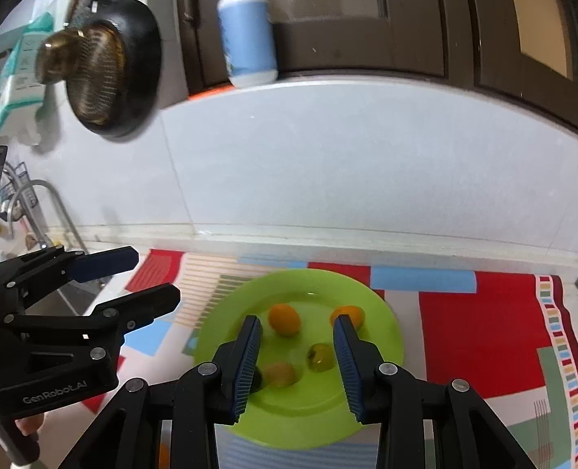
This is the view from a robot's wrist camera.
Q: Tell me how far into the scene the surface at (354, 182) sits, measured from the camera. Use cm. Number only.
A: 28.1
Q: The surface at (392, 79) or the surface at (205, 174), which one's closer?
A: surface at (392, 79)
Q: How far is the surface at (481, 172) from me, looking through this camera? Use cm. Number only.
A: 22.4
